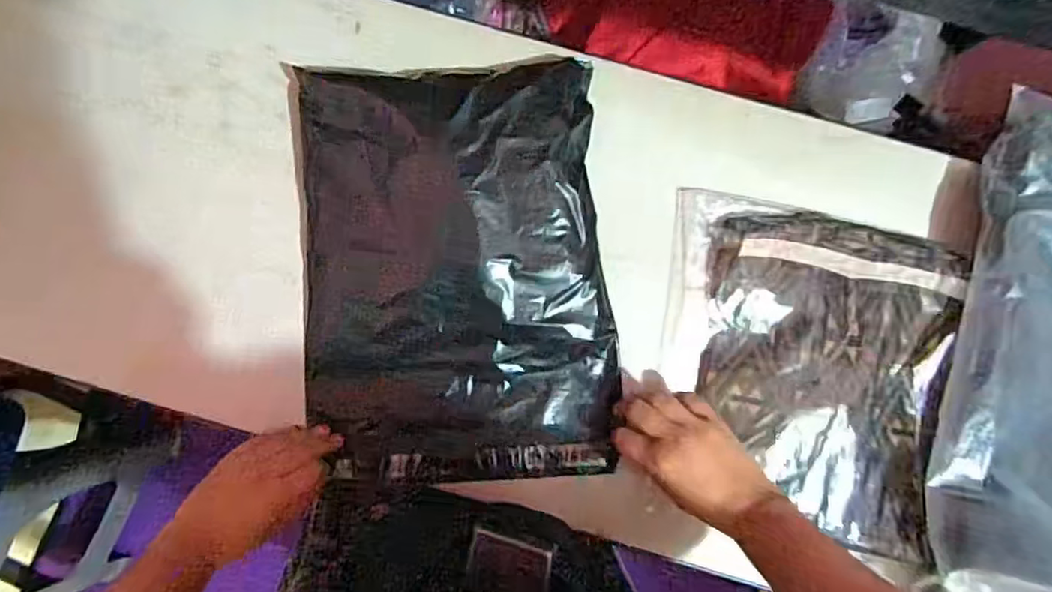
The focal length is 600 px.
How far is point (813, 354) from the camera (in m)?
0.546
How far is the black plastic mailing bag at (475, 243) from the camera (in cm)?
55.9
